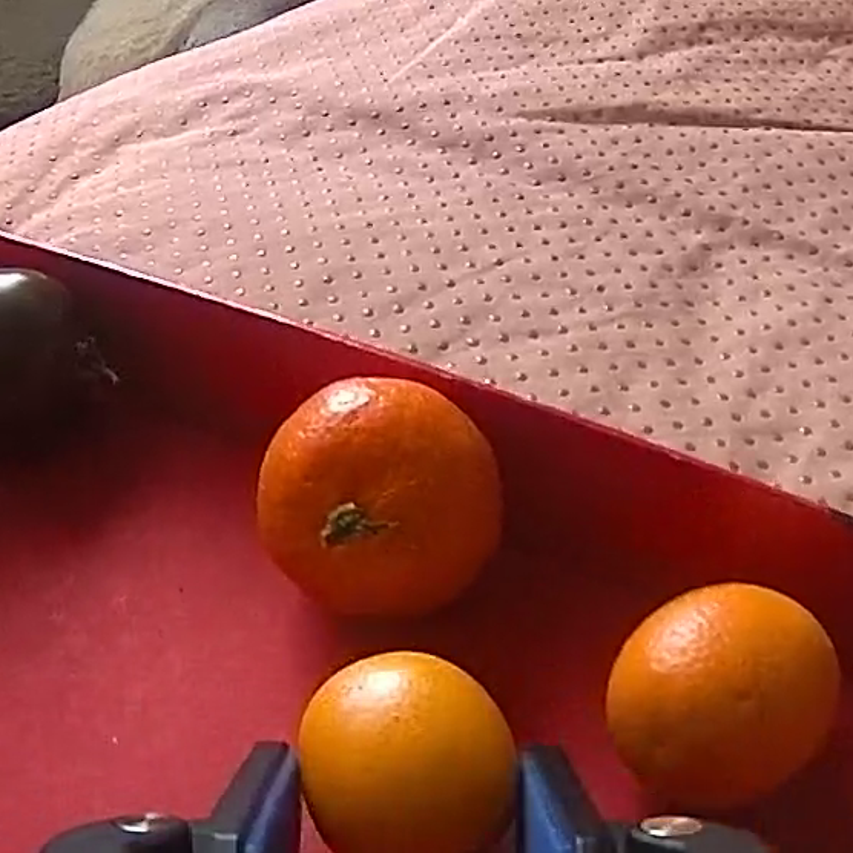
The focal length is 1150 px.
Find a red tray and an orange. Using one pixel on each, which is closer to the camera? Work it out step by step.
Red tray: pixel (83, 632), depth ≈ 20.0 cm
Orange: pixel (721, 695), depth ≈ 15.9 cm
Compare the depths: 15.9 < 20.0
Closer: orange
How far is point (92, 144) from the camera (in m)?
0.33
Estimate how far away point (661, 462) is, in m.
0.19
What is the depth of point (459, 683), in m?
0.14
